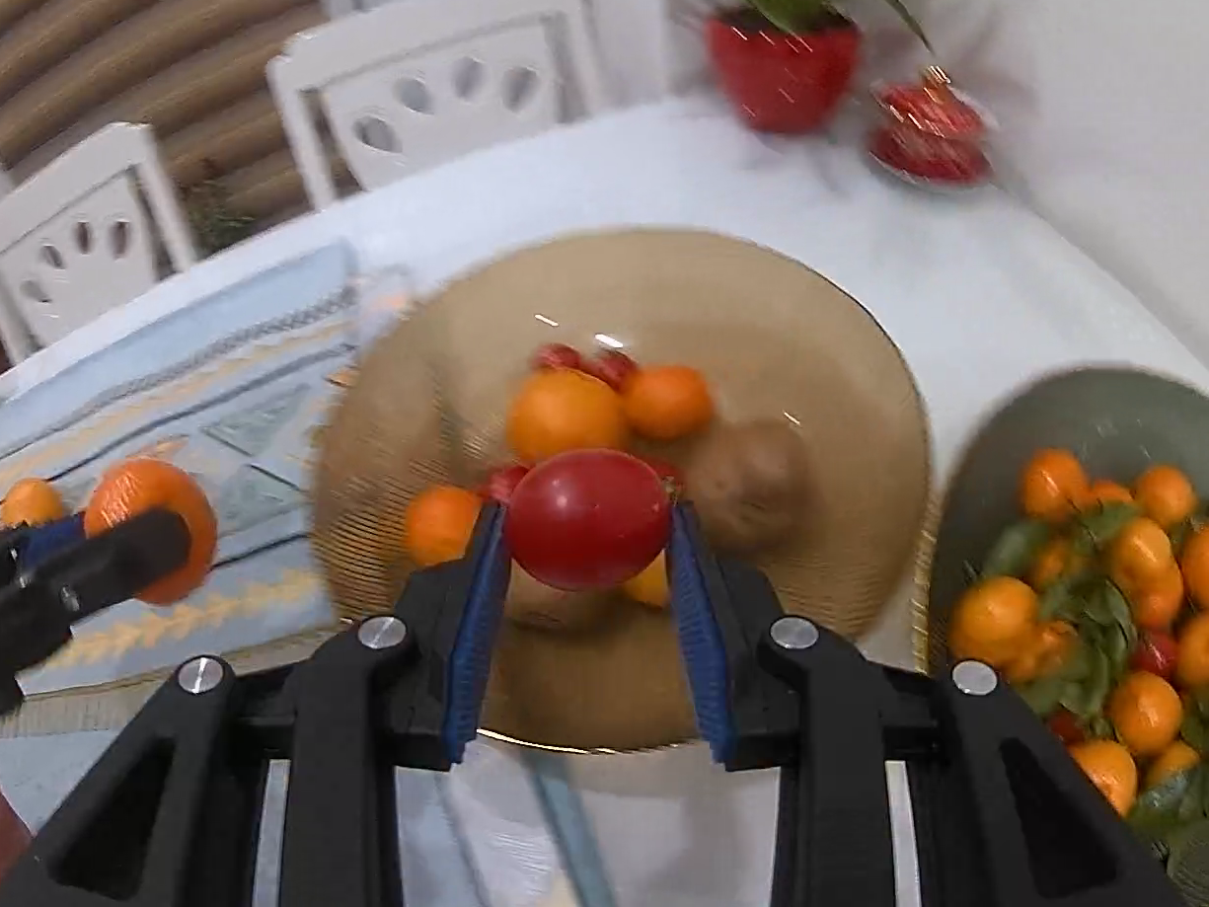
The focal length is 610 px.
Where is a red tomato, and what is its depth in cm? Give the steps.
Position in the image: (589, 519)
Opposite edges: (505, 520), (670, 520)
Size in the image = 670 - 505 = 165 px
Real size ≈ 3.2 cm
Depth = focal length × real size / size in the image = 610 × 3.2 / 165 = 11.8 cm
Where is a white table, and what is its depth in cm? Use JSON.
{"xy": [1068, 300], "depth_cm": 35.0}
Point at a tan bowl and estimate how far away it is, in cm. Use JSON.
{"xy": [782, 300], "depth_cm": 30.7}
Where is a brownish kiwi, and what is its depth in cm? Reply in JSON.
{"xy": [757, 473], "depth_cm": 24.4}
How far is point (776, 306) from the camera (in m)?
0.31
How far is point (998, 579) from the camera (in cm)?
19.2
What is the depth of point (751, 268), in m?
0.32
